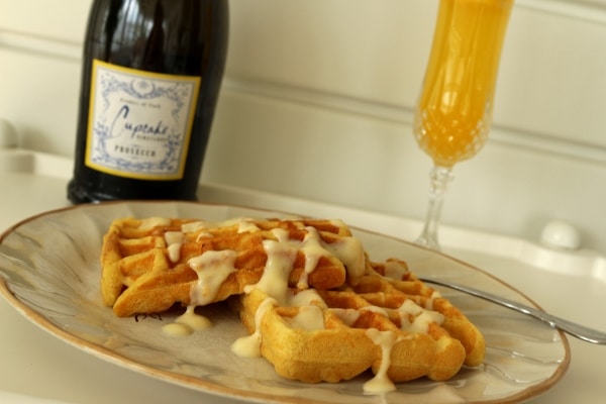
Next: overall length of the glass stem @ (434, 205). (Unit: centimeters)
Answer:
6.0 cm
Teleop here, how wide is the bottle label @ (139, 122) so I can set the jaws, in centimeters?
Answer:
7.7 cm
nearer the camera? the glass stem @ (434, 205) or the cream sauce drizzle @ (385, 361)
Answer:
The cream sauce drizzle
